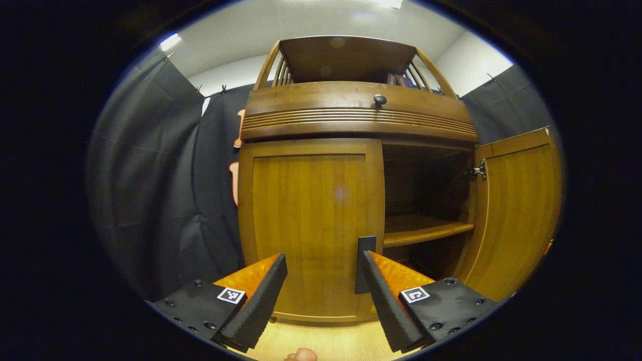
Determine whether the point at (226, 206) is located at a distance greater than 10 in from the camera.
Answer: yes
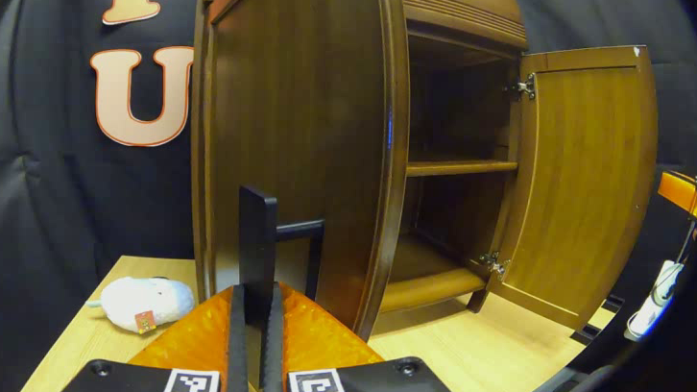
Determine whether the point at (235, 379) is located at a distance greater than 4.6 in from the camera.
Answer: no
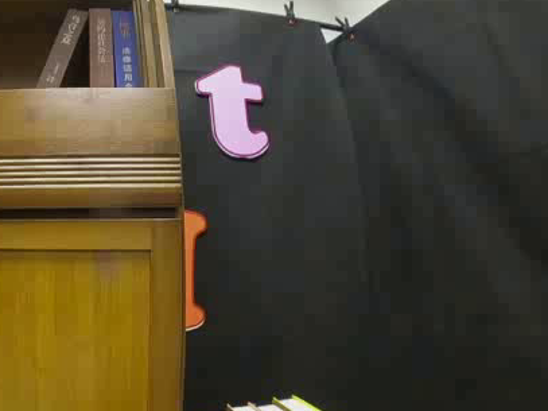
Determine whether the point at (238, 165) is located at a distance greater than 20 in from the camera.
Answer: yes
